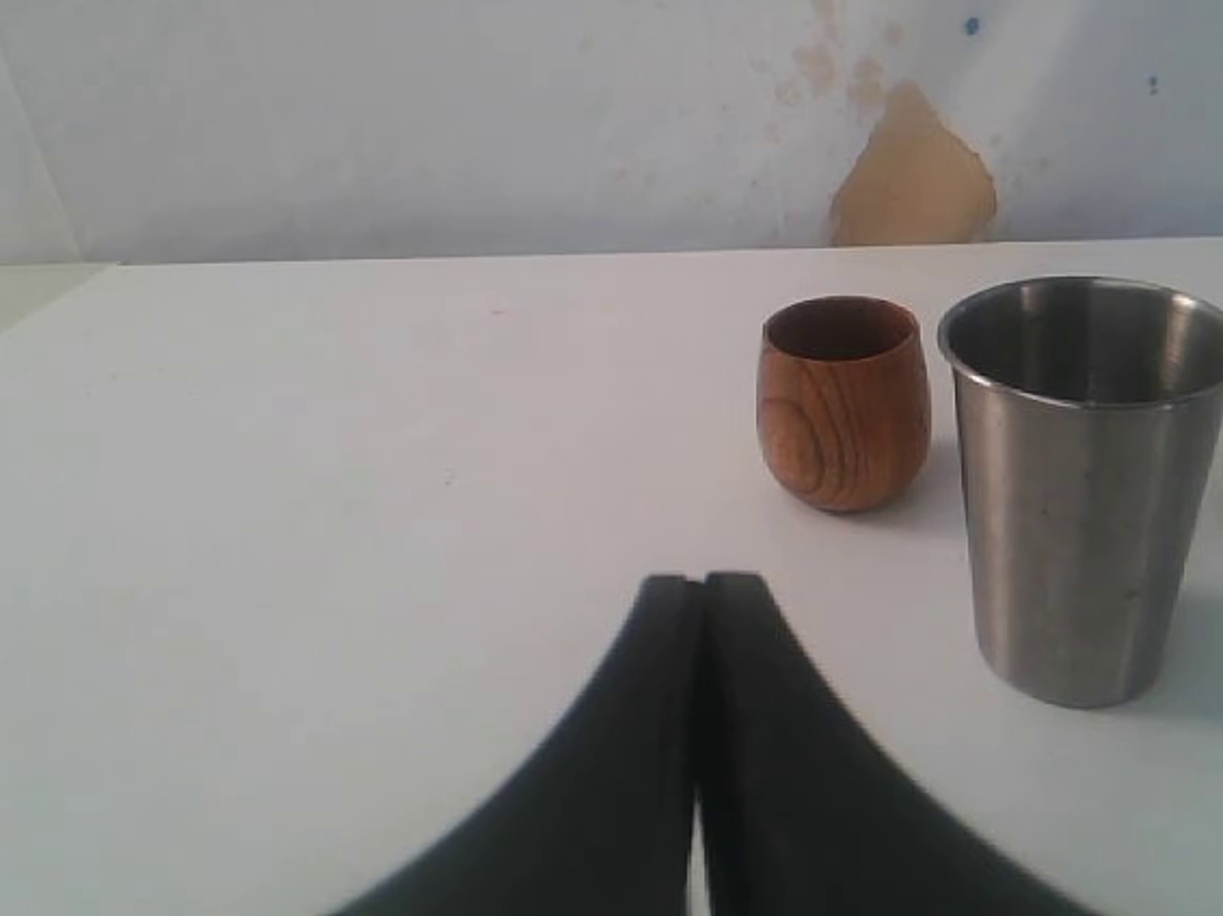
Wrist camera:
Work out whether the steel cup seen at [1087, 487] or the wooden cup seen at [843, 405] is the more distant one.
The wooden cup.
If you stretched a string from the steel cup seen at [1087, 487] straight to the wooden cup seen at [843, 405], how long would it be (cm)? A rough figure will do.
13 centimetres.
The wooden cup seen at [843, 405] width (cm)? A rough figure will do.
7 centimetres.
